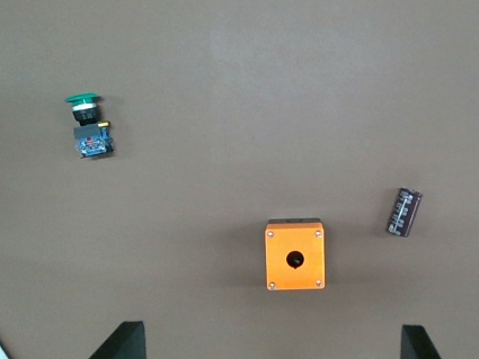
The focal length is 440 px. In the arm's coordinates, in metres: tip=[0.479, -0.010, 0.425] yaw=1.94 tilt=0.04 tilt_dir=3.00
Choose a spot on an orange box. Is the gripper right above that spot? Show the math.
Orange box: at (294, 240)
Spot straight below the gripper: (289, 194)
Offset right in the picture ≈ 0.006 m
Offset up in the picture ≈ -0.049 m
Picture right, in the arm's axes = (cos(yaw), sin(yaw)) = (cos(1.94), sin(1.94)) = (-0.361, 0.933)
Picture up, in the arm's axes = (-sin(yaw), cos(yaw)) = (-0.933, -0.361)
Move = offset right · picture right + offset up · picture up = 0.006 · (-0.361, 0.933) + (-0.049) · (-0.933, -0.361) = (0.044, 0.023) m
Target = tip + move = (0.479, -0.010) + (0.044, 0.023) = (0.523, 0.013) m
Distance to move = √(0.044² + 0.023²) = 0.050 m
Lined up (within 0.02 m)? 0.050 ≥ 0.02, so no
